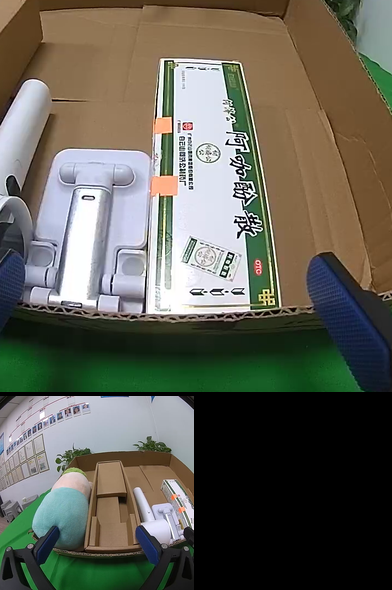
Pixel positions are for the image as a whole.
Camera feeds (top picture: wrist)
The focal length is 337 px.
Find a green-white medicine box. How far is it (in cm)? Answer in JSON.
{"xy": [211, 178], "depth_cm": 15.9}
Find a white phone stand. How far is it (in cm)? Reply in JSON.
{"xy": [96, 211], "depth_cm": 15.9}
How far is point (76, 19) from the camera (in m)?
0.337
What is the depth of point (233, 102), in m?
0.190
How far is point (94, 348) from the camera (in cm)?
13.8
